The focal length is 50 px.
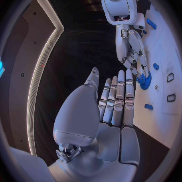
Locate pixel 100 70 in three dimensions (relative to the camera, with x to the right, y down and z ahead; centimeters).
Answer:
(10.1, -18.2, 56.7)

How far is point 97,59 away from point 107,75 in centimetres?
20.3

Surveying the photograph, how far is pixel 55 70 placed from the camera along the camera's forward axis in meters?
0.764

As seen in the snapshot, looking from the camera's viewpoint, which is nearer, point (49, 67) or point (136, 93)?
point (136, 93)

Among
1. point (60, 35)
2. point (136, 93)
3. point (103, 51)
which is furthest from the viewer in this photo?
point (60, 35)

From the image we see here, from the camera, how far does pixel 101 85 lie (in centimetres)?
56.8

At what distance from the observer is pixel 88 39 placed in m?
0.703

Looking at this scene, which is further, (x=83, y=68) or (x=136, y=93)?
(x=83, y=68)

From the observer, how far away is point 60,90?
0.661 metres

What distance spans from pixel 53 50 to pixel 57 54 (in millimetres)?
297

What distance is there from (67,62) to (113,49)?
65.0 cm

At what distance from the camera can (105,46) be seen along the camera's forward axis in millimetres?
604

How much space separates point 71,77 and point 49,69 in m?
0.639

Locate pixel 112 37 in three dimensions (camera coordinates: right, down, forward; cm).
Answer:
(31.5, -62.3, 60.7)

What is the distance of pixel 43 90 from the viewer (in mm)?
777

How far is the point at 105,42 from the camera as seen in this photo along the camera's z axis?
2.032ft

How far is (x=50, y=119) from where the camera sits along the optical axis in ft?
2.062
